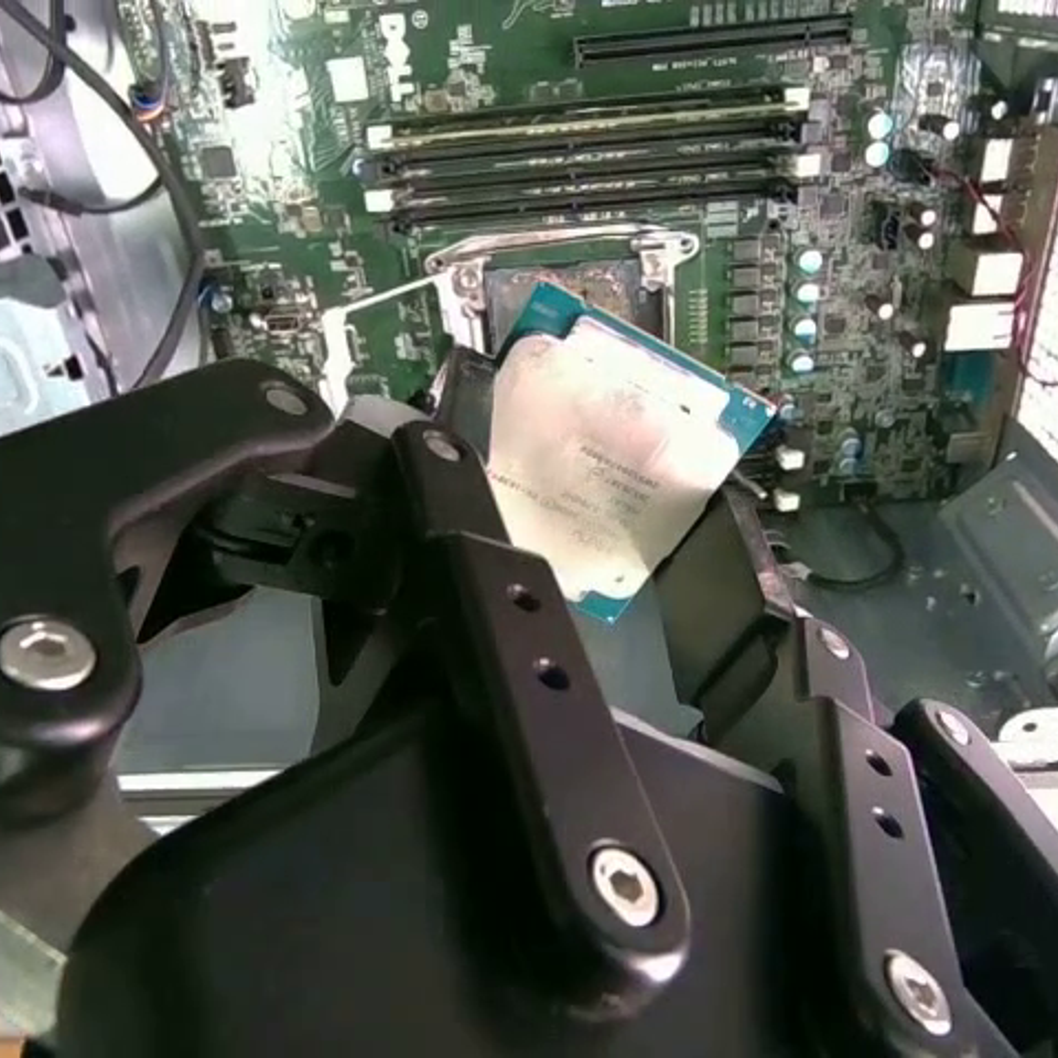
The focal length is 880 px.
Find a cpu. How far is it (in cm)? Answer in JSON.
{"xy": [602, 461], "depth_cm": 15.0}
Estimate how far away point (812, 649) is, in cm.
12.1
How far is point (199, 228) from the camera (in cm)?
32.0
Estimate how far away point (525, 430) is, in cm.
14.8
